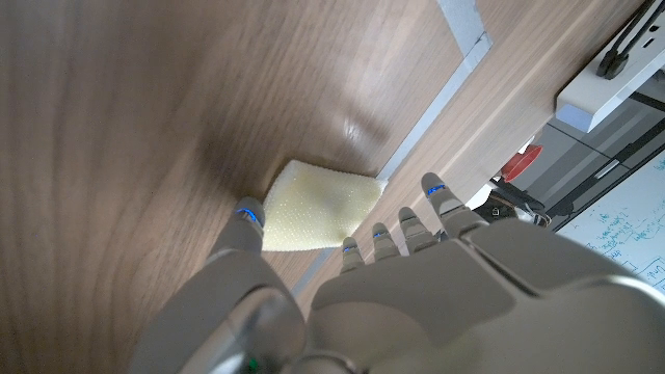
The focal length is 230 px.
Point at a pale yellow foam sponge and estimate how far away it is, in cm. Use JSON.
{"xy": [319, 203], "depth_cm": 16.9}
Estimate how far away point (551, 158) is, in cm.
163.1
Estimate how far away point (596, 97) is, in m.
0.262
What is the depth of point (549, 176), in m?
1.628
